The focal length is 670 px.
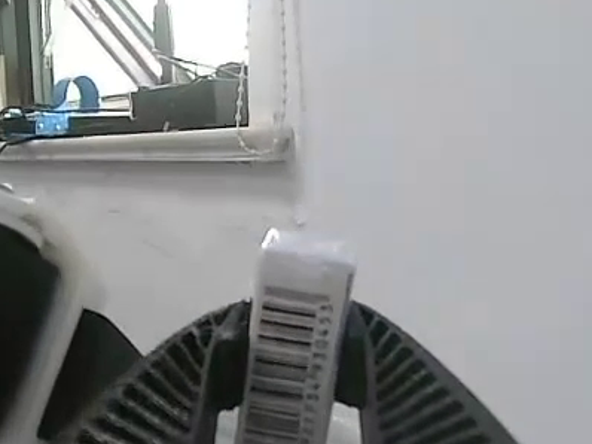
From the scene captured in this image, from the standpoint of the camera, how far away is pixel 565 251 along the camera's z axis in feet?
1.427

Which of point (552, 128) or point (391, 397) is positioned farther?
point (552, 128)

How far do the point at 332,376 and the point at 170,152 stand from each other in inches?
25.41

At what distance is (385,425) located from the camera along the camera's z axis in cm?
9.4

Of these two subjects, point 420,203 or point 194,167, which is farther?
point 194,167

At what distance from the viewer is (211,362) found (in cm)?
11.0

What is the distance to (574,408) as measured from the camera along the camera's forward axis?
45.2 centimetres

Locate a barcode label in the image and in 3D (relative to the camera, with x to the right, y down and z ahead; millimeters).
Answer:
[290,365], at (-1, 26, 122)

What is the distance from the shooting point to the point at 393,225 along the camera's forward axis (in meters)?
0.540

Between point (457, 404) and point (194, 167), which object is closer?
point (457, 404)

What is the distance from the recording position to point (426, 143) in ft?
1.649

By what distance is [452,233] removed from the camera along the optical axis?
49.9 cm

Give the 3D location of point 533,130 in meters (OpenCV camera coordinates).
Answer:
(0.158, -0.061, 0.436)

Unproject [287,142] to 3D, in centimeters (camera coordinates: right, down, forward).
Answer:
(-0.8, -7.4, 61.8)

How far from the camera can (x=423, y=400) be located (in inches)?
3.86

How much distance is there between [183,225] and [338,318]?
2.121 feet

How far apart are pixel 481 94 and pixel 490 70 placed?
0.058ft

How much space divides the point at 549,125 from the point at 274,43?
281mm
